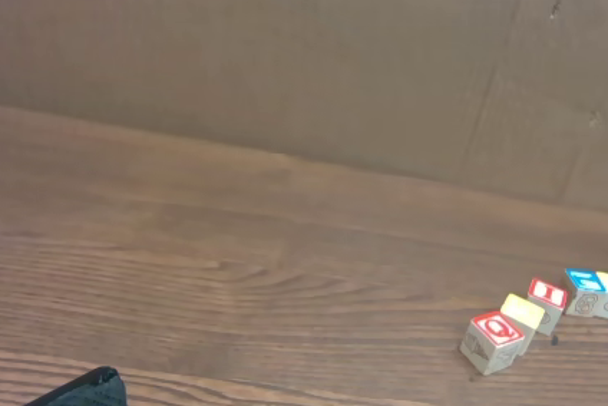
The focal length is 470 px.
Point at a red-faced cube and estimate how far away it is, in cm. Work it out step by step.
Pixel: (492, 342)
Edges: (470, 323), (511, 361)
Apparent size = √((511 - 470)² + (361 - 323)²) = 56 px
Real size ≈ 4.0 cm
Distance = focal length × real size / apparent size = 470 × 4.0 / 56 = 33.6 cm
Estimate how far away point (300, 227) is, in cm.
46.1
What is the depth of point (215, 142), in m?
0.60
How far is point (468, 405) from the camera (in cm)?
30.6
